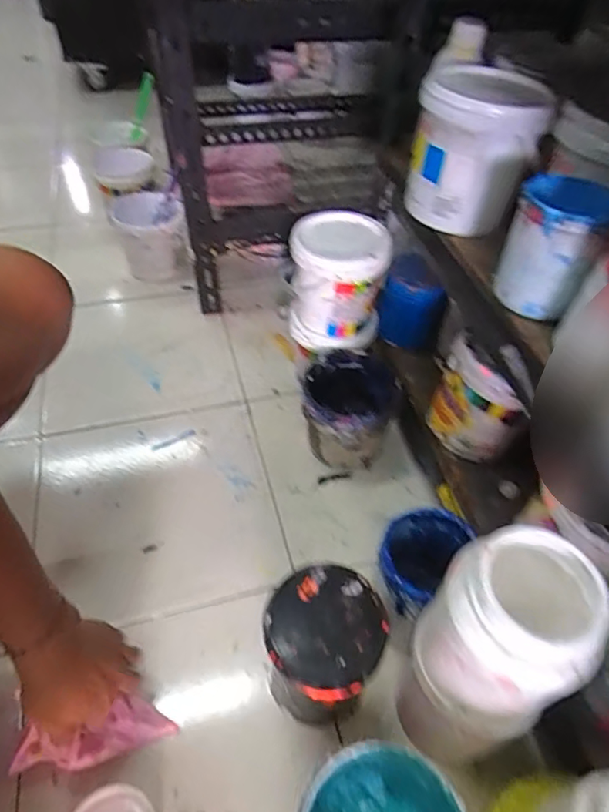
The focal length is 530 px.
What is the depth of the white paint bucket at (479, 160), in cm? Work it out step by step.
Endpoints: (493, 67), (458, 237)
True size ≈ 17.6 cm
Apparent size = √((493 - 458)² + (237 - 67)²) = 174 px
Distance = focal length · true size / apparent size = 530 · 17.6 / 174 = 53.6 cm
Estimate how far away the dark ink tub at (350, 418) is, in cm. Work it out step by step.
Endpoints: (348, 350), (348, 472)
True size ≈ 16.9 cm
Apparent size = 472 - 350 = 122 px
Distance = focal length · true size / apparent size = 530 · 16.9 / 122 = 73.4 cm
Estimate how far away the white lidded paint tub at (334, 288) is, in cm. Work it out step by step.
Endpoints: (339, 210), (339, 347)
True size ≈ 18.9 cm
Apparent size = 347 - 210 = 137 px
Distance = focal length · true size / apparent size = 530 · 18.9 / 137 = 73.1 cm
